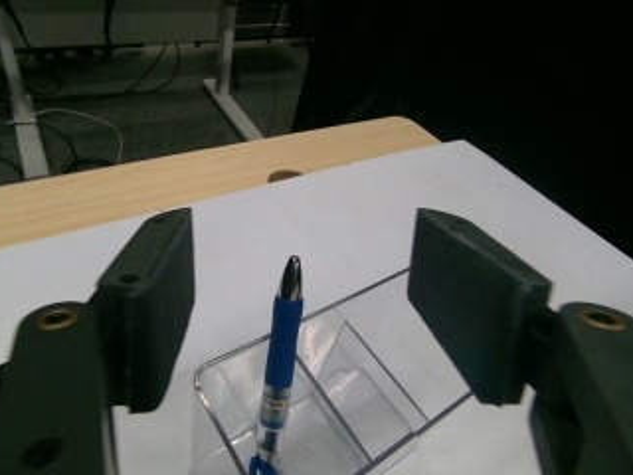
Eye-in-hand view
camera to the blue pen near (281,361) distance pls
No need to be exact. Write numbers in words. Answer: One hundred seventy millimetres.
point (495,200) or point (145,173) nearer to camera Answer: Point (145,173).
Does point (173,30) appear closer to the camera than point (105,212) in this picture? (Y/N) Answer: N.
